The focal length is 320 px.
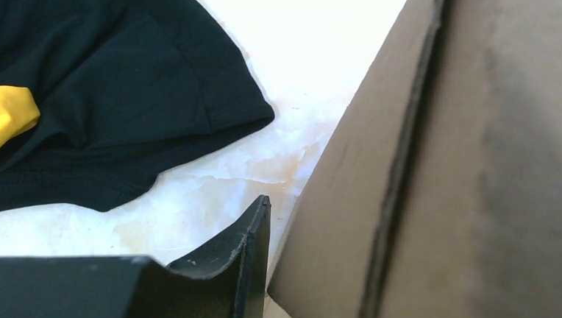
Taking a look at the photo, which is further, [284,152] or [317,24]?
[317,24]

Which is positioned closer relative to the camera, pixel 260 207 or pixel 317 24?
pixel 260 207

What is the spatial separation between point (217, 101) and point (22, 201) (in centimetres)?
13.3

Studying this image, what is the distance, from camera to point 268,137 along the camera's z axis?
0.221 meters

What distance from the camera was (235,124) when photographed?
20.5 cm

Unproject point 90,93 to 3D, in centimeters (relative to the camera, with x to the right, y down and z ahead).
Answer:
(-12.2, -4.2, 20.7)

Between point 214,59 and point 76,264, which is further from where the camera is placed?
point 214,59

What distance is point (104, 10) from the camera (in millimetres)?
221

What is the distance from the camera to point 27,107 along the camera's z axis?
0.602ft

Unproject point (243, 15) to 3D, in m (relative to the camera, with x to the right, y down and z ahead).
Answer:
(-0.028, -0.111, 0.247)

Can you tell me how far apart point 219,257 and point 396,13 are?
25.2cm

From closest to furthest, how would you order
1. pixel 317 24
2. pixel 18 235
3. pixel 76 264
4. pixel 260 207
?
pixel 76 264 → pixel 260 207 → pixel 18 235 → pixel 317 24

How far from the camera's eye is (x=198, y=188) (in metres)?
0.209

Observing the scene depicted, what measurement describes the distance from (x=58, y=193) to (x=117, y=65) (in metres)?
0.089

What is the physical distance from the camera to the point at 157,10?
0.747 feet

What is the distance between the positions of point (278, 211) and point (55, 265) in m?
0.176

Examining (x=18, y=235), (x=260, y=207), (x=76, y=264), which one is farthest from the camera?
(x=18, y=235)

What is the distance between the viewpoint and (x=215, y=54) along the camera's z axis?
8.75 inches

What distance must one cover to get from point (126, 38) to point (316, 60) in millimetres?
134

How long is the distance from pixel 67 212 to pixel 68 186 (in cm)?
1.7

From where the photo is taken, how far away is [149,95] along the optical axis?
0.709ft

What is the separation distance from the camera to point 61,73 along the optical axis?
0.693 feet

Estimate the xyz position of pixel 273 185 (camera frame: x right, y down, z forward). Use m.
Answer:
(-0.005, 0.018, 0.212)
